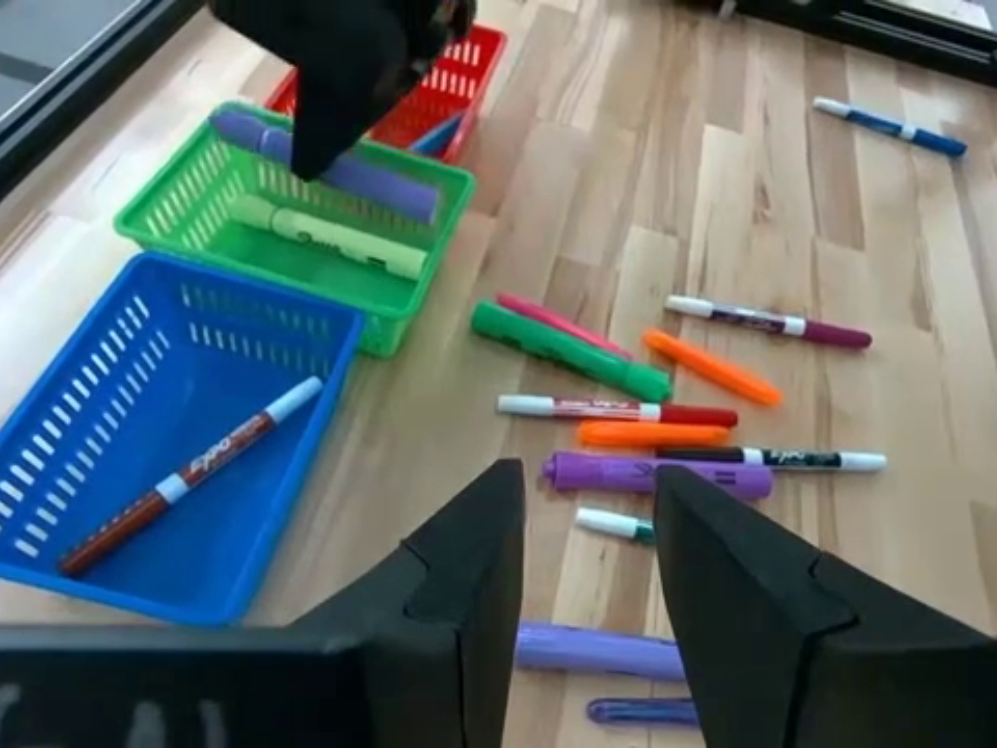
Gripper fingertips to the teal marker seen at [509, 329], straight line: at most 22 cm? True or false?

False

In the image, going from the white-capped marker seen at [622, 526] to the blue basket seen at [196, 341], is the direction up or down?

Up

Would the green basket seen at [173, 219] be close enough for the gripper if its fingertips can move just 20 cm? True or false?

False

Which horizontal direction does the white-capped marker seen at [622, 526] take toward the green basket seen at [173, 219] in this image, right or left?

Left

are the fingers sitting to the left of the blue basket seen at [196, 341]? True or false?

False

